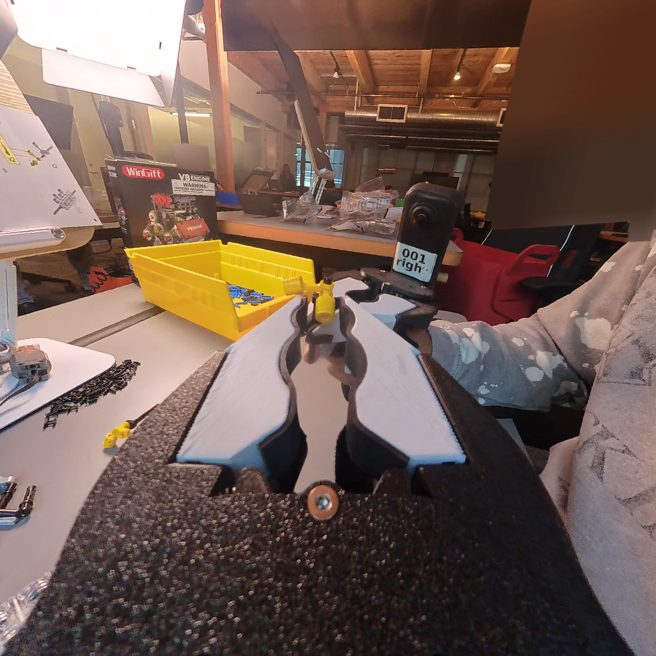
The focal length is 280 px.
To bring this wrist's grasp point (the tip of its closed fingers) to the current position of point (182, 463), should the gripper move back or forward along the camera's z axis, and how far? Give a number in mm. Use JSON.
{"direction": "back", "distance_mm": 90}

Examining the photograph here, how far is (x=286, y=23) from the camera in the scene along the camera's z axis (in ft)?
10.29

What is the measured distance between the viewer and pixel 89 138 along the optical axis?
2.95 m

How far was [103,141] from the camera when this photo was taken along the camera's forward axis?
10.128 ft

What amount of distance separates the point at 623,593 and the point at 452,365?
0.648 feet

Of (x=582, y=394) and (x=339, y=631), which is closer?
(x=339, y=631)

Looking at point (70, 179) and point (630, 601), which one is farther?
point (70, 179)

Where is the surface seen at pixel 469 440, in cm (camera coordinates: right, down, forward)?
(3.5, 2.8, 6.8)

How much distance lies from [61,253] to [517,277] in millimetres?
3899

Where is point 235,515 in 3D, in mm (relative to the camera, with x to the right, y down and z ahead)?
(-17, 34, 50)

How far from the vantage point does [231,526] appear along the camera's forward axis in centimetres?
4.9

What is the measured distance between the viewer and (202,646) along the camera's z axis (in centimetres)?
3.7

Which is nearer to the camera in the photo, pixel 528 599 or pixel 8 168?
pixel 528 599

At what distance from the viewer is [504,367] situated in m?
0.33

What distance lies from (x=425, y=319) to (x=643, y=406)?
0.481 ft

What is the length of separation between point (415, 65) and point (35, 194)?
21.706ft

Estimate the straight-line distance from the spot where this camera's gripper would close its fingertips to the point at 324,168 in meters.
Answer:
1.08

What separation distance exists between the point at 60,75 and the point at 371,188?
0.62 metres

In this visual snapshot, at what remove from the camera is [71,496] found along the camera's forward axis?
0.701ft

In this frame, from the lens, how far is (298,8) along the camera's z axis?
10.043 ft

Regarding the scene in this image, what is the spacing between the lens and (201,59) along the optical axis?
3810 mm

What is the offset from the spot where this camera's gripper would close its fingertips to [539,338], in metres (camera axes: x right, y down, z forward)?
(0.262, 0.027, 0.189)

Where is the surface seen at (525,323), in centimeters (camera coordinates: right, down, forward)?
(26.4, -0.7, 36.7)

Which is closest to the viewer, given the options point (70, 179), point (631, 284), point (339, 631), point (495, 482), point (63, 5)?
point (339, 631)

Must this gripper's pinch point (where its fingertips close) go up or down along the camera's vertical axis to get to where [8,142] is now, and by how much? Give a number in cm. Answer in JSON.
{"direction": "up", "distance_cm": 17.8}

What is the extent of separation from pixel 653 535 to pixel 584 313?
0.24 metres

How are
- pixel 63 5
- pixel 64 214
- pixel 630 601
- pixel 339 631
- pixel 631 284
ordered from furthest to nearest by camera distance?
1. pixel 63 5
2. pixel 64 214
3. pixel 631 284
4. pixel 630 601
5. pixel 339 631
